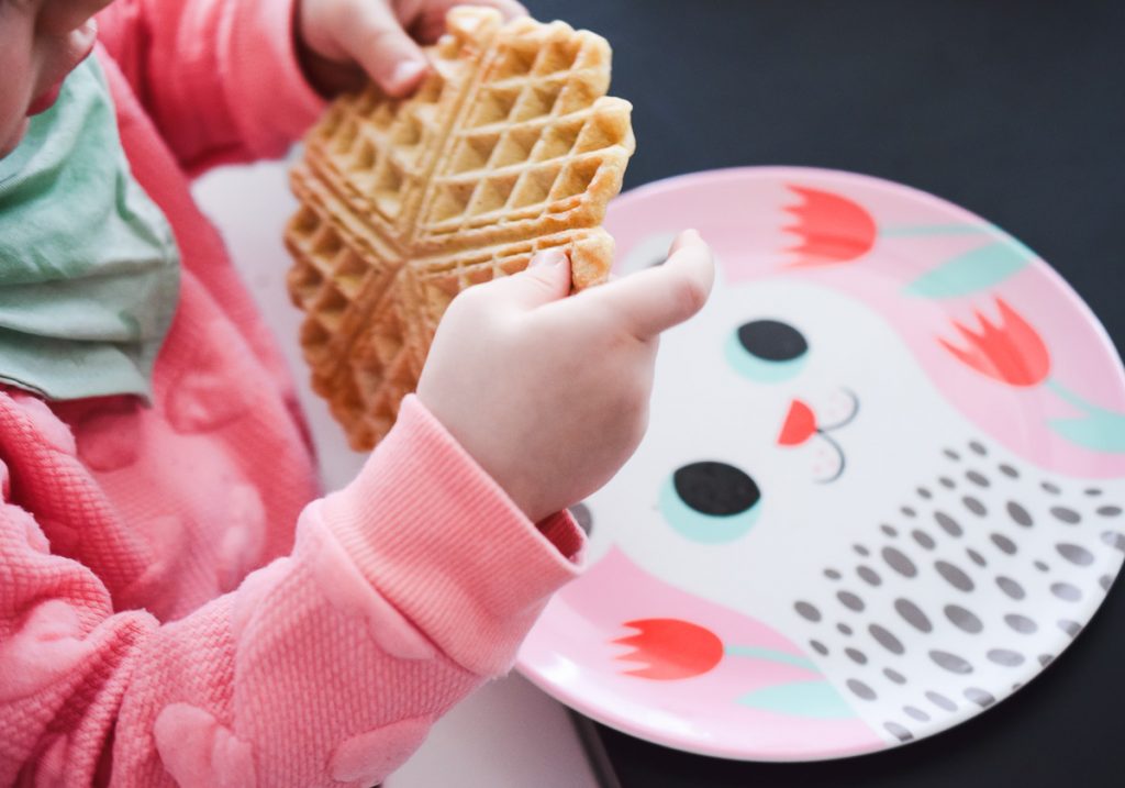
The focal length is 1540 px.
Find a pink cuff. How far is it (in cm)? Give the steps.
Position in the image: (450, 544)
Edges: (369, 458), (528, 628)
Size in the image = √((528 − 369)² + (628 − 458)²) = 233 px
Physical size ≈ 7.0 cm
Depth = focal length × physical size ÷ size in the image = 1540 × 7.0 ÷ 233 = 46.3 cm
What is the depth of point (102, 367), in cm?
56.3
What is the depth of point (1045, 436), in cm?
61.9
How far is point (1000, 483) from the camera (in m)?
0.61
